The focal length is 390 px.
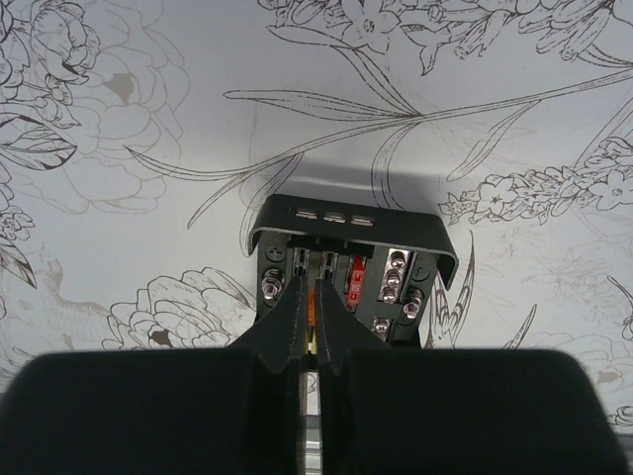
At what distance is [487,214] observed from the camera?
18.3 centimetres

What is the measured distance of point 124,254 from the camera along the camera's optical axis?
216 millimetres

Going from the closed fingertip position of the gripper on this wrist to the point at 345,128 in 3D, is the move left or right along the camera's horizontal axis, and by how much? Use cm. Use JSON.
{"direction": "right", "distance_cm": 1.9}

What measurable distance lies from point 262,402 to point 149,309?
21.4 centimetres

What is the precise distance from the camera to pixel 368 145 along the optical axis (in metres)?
0.171

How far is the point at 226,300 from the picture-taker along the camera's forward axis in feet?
0.744

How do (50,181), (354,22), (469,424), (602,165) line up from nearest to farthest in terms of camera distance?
1. (469,424)
2. (354,22)
3. (602,165)
4. (50,181)

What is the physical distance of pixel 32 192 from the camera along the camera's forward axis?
0.651ft

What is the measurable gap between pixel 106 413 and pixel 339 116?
152 millimetres

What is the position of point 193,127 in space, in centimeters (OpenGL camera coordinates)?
(-5.5, 5.0, -17.3)

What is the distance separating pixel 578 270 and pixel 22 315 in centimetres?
33.1

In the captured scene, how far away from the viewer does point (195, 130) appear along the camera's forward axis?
17.3 centimetres

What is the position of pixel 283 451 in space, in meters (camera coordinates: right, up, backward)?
(-0.006, -0.035, -0.064)

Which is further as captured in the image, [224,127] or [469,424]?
[224,127]

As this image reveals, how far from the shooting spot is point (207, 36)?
15.3 centimetres

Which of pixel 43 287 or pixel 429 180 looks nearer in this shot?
pixel 429 180

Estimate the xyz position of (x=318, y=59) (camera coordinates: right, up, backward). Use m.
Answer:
(0.001, 0.071, -0.154)

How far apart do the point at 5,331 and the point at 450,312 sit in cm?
29.0

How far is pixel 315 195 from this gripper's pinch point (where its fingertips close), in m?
0.053

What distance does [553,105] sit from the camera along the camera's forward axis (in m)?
0.155

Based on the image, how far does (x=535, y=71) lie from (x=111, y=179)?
195 mm

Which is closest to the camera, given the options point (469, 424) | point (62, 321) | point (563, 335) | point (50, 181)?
point (469, 424)

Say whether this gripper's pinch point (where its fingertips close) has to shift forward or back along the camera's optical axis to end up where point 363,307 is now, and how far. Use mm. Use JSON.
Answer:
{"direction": "forward", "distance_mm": 36}

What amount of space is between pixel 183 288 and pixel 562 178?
0.664 feet

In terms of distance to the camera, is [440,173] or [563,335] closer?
[440,173]

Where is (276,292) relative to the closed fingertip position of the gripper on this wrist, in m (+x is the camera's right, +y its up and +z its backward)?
(-0.014, -0.008, -0.041)

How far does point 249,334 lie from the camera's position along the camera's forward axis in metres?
0.089
